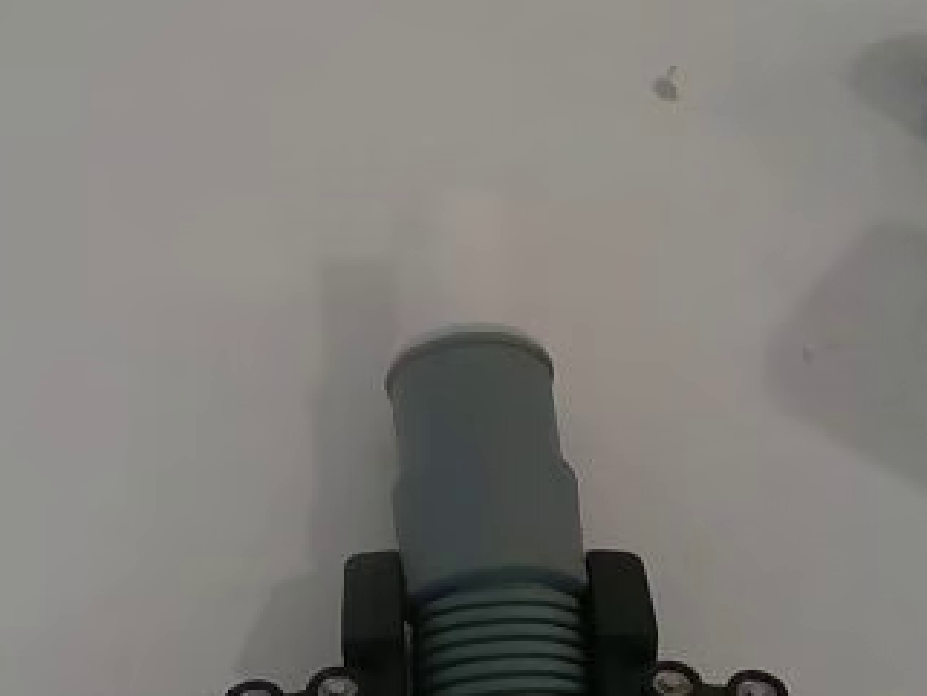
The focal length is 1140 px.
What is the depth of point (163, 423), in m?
0.19
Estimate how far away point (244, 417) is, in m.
0.20
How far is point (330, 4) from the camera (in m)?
0.24
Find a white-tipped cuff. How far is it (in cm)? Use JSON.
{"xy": [486, 460], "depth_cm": 16.3}
